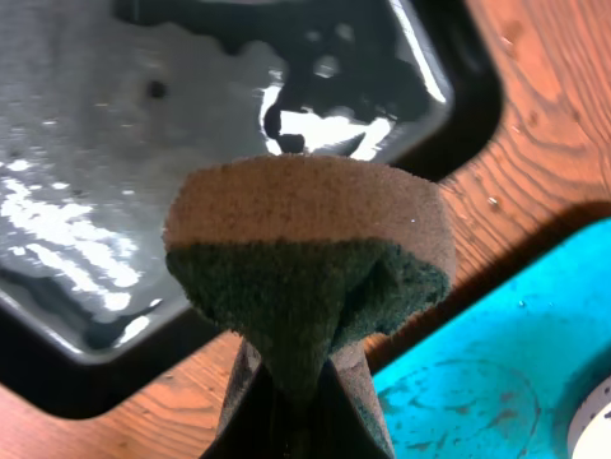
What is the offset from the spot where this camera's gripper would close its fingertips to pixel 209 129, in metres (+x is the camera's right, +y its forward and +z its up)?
(-0.043, 0.103, 0.082)

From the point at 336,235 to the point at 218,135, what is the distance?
0.486 ft

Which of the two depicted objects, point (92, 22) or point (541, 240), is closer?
point (92, 22)

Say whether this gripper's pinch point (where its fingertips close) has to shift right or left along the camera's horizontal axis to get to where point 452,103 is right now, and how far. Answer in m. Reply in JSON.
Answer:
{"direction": "right", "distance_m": 0.077}

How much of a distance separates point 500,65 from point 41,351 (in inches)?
11.41

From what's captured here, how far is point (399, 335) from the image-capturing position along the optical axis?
0.276 metres

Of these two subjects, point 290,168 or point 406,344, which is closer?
point 290,168

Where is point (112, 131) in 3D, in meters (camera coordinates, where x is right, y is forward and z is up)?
(-0.091, 0.191, 0.046)

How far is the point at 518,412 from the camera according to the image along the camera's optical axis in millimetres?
322

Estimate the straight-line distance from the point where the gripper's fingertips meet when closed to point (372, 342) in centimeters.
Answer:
19.1

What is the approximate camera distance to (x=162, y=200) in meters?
0.208

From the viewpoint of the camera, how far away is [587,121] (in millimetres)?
234

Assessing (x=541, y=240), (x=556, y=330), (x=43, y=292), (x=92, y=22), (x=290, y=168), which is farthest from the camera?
(x=556, y=330)

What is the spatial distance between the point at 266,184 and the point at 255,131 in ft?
0.458

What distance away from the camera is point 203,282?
7.1cm

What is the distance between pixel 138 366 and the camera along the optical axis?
0.225m

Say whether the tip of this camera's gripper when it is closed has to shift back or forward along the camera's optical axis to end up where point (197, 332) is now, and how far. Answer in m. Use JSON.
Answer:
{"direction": "forward", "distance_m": 0.121}

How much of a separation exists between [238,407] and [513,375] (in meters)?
0.295

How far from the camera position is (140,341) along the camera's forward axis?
23.6 cm

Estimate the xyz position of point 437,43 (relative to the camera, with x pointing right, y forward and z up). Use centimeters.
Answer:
(6.1, 19.3, 8.6)

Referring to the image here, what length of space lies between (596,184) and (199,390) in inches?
11.02

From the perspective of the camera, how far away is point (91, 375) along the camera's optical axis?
0.234 meters

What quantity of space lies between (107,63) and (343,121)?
0.366 ft

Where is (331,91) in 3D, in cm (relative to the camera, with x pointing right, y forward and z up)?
(1.2, 20.0, 6.7)

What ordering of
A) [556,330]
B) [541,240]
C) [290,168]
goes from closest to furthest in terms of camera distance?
[290,168]
[541,240]
[556,330]

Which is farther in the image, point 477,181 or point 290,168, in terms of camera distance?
point 477,181

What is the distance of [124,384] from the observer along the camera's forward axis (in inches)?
8.70
